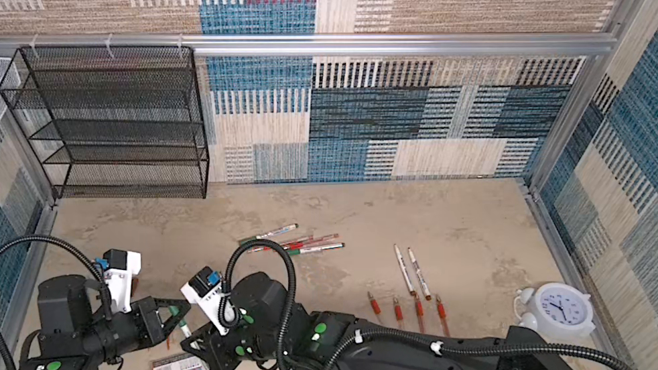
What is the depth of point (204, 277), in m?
0.70
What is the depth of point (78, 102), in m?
1.07
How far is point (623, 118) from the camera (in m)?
0.95
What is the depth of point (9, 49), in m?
0.93
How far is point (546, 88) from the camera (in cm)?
106.9
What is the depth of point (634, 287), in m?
0.94
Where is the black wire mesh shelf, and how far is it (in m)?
(102, 122), 1.113 m
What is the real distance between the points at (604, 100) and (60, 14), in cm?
105.3
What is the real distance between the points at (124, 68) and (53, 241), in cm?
47.9
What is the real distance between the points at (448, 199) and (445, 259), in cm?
18.4
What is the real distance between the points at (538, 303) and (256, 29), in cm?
74.8
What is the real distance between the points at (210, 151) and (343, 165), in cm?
32.2
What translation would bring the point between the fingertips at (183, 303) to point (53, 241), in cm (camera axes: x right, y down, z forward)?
-15.3, -9.8, -11.5
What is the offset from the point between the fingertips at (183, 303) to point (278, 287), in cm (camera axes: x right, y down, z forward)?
14.5, -4.2, -16.2
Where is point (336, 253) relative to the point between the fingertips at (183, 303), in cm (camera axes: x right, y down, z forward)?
27.6, -6.8, 31.3
